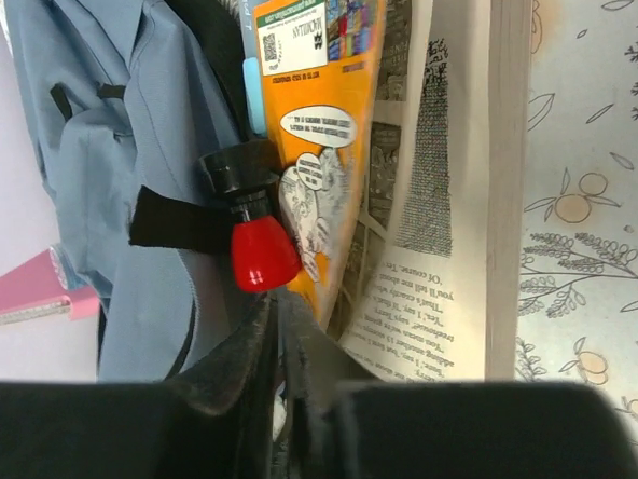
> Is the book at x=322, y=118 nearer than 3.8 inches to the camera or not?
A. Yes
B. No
B. No
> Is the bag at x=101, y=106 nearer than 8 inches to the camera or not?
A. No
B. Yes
A. No
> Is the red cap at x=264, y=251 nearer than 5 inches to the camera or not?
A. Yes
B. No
B. No
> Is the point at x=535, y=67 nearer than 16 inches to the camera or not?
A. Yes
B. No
A. Yes
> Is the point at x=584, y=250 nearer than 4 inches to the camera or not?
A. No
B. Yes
A. No
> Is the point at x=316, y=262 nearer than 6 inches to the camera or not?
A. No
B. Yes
A. No
